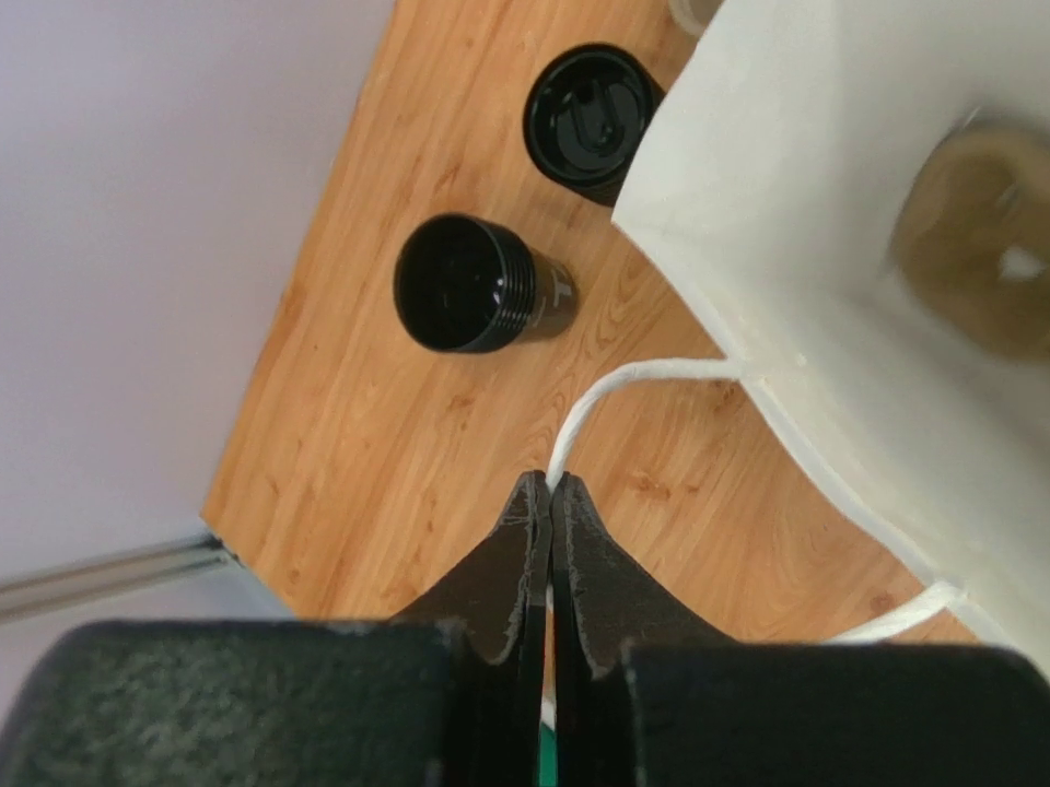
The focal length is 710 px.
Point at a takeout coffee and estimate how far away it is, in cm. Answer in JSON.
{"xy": [593, 118], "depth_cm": 46.5}
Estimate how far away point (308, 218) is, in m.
0.683
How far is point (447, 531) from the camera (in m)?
0.620
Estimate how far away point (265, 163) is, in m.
0.614
